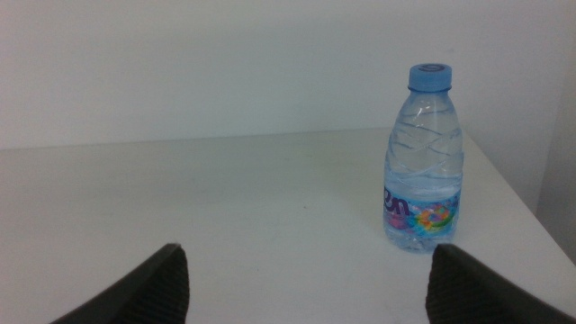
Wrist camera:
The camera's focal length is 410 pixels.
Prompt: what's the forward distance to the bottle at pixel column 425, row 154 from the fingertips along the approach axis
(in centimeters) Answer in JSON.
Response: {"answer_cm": 21.7}

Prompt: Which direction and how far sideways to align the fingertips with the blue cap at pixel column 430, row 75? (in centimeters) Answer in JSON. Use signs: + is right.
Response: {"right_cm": 10.2}

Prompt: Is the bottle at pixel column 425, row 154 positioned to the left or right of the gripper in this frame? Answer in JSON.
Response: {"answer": "right"}

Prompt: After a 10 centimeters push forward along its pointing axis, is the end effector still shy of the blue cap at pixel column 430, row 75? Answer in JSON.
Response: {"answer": true}

